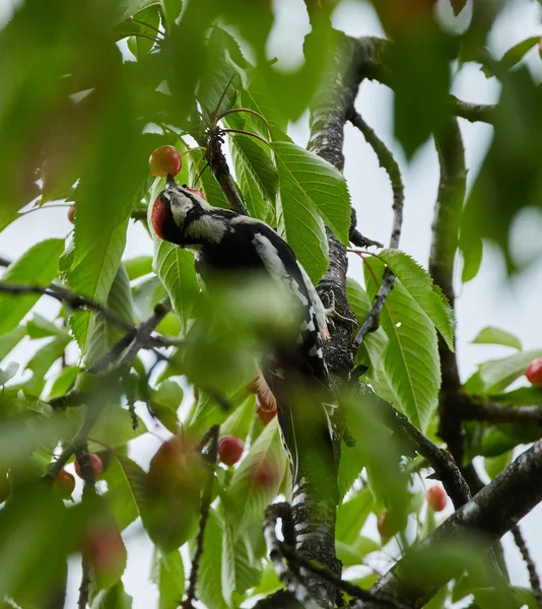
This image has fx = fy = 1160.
Q: How far from the camera would you say the woodpecker at 282,267 is? Measure in cm.
A: 81.1 cm.
Q: Depth to the serrated leaf at 407,348, please. Measure in cm.
A: 71.1 cm.
Q: Compare the red cherry at 106,552 with the woodpecker at 282,267 and say which is bigger.
A: The woodpecker.
Q: What's the depth of the red cherry at 106,552 in this frame? Measure in cm.
A: 41.5 cm.
Q: Find the true width of the woodpecker at 282,267. Measure in cm.
A: 7.2 cm.
